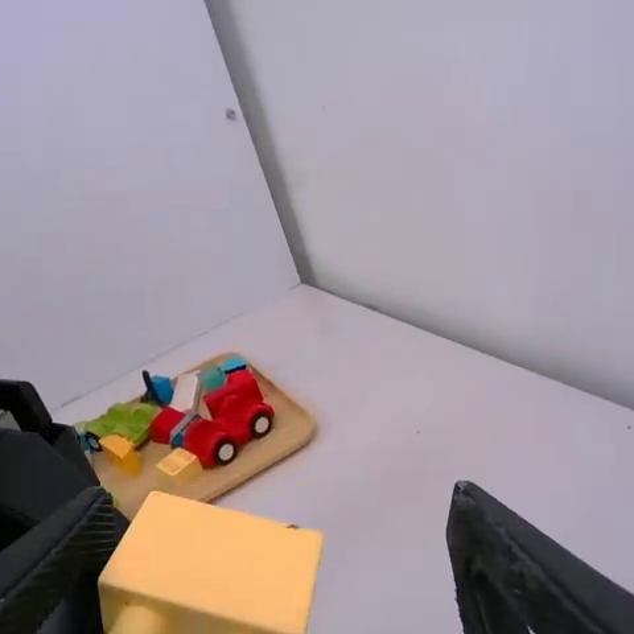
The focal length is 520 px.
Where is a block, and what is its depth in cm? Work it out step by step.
Position in the image: (213, 563)
Edge pixels: (107, 562), (320, 562)
Span in pixels = 320 − 107 = 213 px
Real span ≈ 3.4 cm
Distance from the camera = focal length × real span / span in pixels = 520 × 3.4 / 213 = 8.3 cm
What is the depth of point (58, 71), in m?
0.672
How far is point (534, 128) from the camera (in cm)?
41.7
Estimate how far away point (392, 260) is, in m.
0.671
